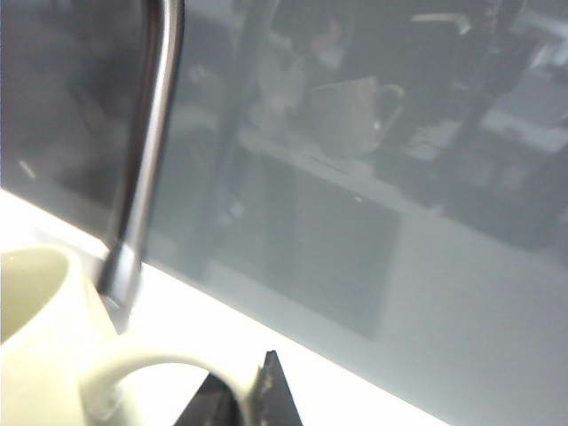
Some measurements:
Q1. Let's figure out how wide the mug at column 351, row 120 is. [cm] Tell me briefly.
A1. Roughly 6.3cm.

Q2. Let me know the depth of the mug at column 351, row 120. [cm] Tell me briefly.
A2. Looks like 30.1cm.

